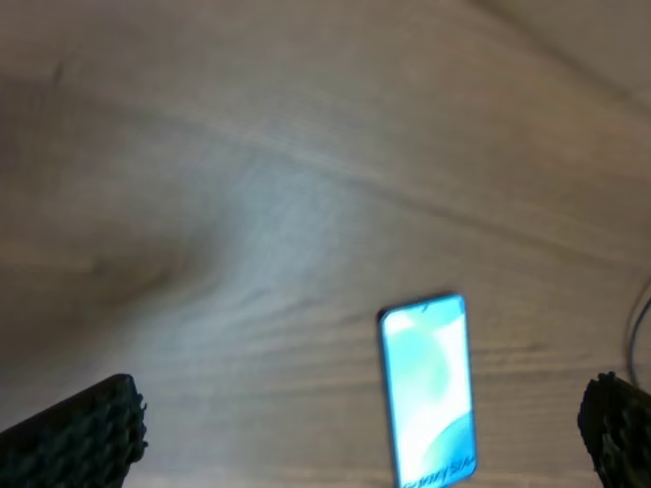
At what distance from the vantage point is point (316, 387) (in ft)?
1.021

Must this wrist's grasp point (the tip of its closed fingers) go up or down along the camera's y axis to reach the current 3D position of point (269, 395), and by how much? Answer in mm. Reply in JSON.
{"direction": "down", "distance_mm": 68}

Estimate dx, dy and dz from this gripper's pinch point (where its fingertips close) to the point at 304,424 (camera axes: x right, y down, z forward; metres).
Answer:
(-0.020, 0.093, 0.215)

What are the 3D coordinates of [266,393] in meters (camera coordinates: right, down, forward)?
(-0.039, 0.101, 0.298)

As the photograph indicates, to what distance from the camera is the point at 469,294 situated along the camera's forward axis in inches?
14.01

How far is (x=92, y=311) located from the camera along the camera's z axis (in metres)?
0.257

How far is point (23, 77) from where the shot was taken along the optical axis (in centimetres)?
23.8

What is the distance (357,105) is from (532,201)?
18.2 centimetres

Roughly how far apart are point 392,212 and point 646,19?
0.238 meters

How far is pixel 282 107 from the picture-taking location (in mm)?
288

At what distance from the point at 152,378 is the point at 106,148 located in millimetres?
137

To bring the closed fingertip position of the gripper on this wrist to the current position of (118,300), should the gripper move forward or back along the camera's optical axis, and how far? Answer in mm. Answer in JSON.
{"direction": "forward", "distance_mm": 167}

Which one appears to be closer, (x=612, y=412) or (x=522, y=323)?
(x=612, y=412)

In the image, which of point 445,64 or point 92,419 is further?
point 445,64

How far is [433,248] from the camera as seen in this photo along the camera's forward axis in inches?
13.37

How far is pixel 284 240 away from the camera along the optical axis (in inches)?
11.61

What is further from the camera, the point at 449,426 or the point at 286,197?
the point at 449,426

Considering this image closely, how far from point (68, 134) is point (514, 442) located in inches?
16.42

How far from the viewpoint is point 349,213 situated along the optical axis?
1.021 ft

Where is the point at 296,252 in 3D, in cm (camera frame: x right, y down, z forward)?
(-1.9, 0.6, 29.9)

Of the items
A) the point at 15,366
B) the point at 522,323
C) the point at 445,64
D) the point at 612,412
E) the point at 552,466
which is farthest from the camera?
the point at 552,466

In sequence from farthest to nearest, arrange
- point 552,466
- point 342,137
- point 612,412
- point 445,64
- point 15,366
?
point 552,466 → point 445,64 → point 342,137 → point 15,366 → point 612,412

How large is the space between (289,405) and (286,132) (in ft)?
0.608

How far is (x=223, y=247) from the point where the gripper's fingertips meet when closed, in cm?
20.1

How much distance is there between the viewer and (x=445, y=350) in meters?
0.339

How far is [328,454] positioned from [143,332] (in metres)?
0.158

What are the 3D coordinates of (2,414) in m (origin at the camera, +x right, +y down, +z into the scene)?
(-0.172, 0.091, 0.245)
